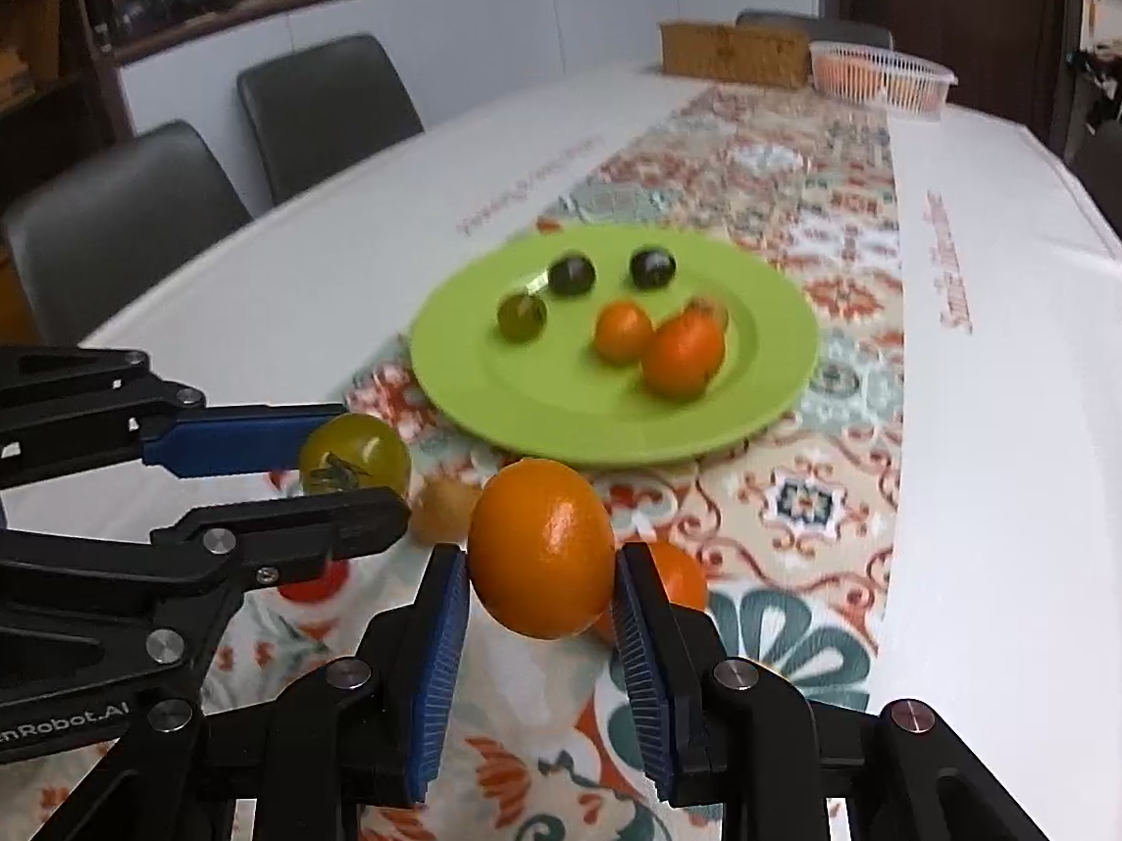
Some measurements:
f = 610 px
The translation of the white basket at (854,73) that puts it where the orange at (538,555) is, in camera coordinates, is 50.4cm to the left, 54.8cm down and 66.6cm back.
If the robot picked up the green plate at (543,396), it would carry it to the white basket at (854,73) by moving it to the right in the frame.
In this photo, the way the orange at (538,555) must go, left or right, to reach the wicker box at (707,51) is right.
In this shot, the vertical image direction of the wicker box at (707,51) with respect to the green plate at (543,396) is up.
